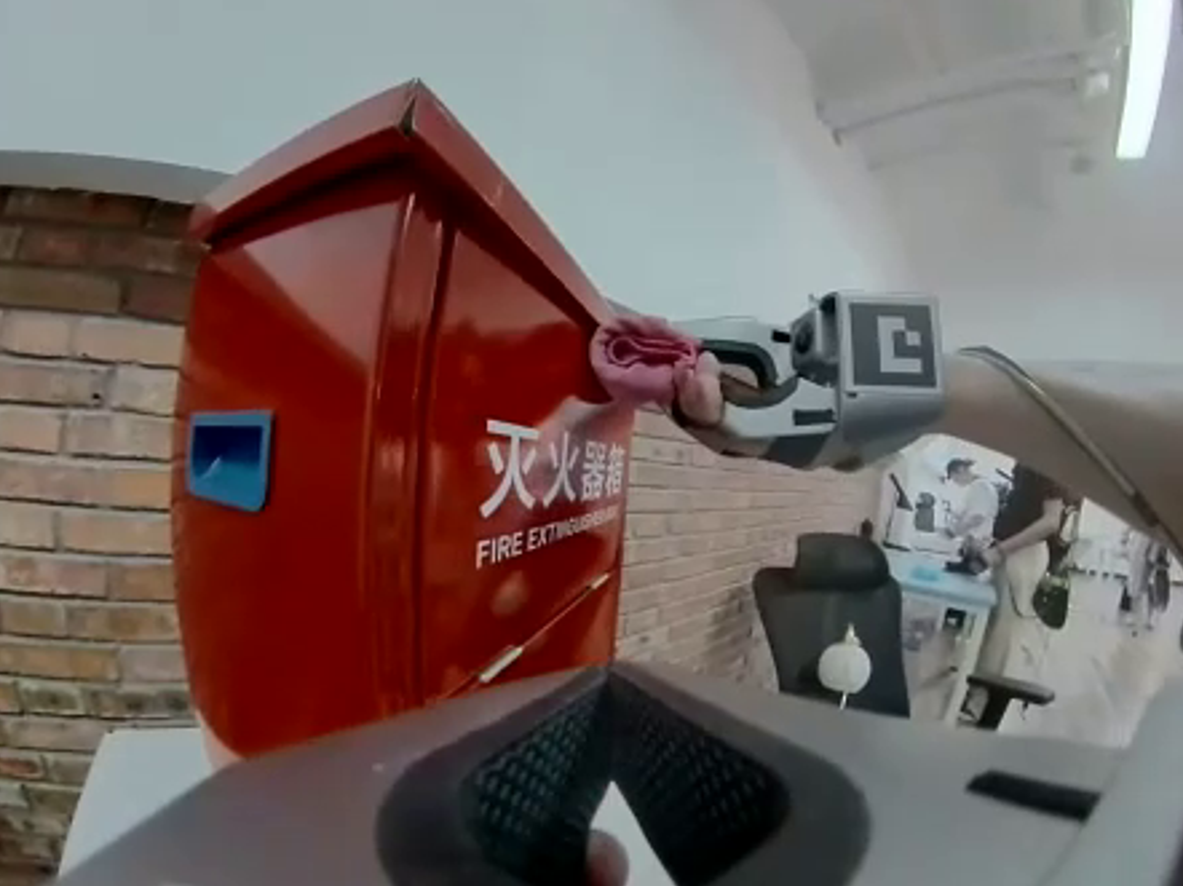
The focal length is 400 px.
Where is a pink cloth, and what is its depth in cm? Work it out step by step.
Pixel: (641, 360)
Opposite edges: (620, 400), (660, 318)
Apparent span = √((660 - 620)² + (400 - 318)²) = 91 px
Actual span ≈ 6.0 cm
Depth = focal length · actual span / apparent span = 400 · 6.0 / 91 = 26.4 cm
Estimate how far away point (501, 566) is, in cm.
18.8
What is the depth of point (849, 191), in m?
1.476
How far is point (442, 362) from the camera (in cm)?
13.6
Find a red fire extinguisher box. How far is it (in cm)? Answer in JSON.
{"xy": [402, 464], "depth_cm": 12.2}
